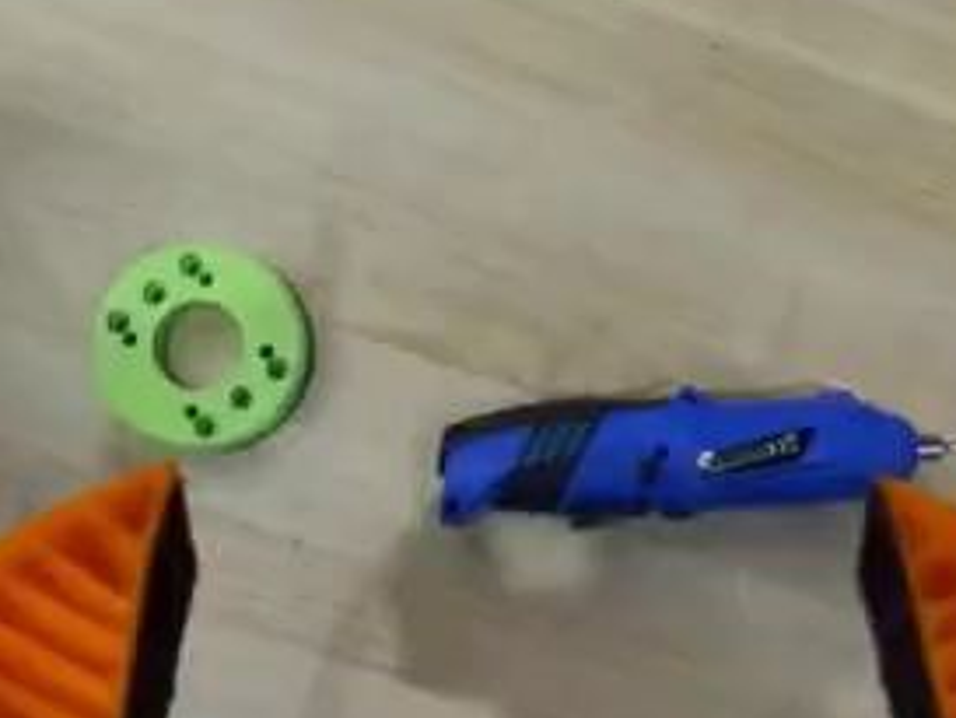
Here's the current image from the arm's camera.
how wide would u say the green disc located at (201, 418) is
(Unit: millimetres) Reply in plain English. Measured across, the green disc located at (201, 418) comes to 88 millimetres.
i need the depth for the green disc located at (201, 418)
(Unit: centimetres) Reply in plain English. The green disc located at (201, 418) is at a depth of 53.6 centimetres.
